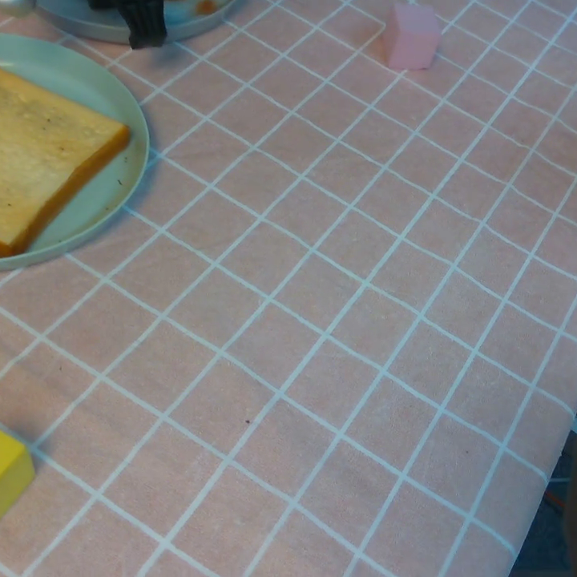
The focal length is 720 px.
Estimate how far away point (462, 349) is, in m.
0.474
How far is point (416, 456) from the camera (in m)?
0.419
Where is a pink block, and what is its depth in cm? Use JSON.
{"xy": [413, 30], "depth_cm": 59.4}
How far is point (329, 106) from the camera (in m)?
0.595
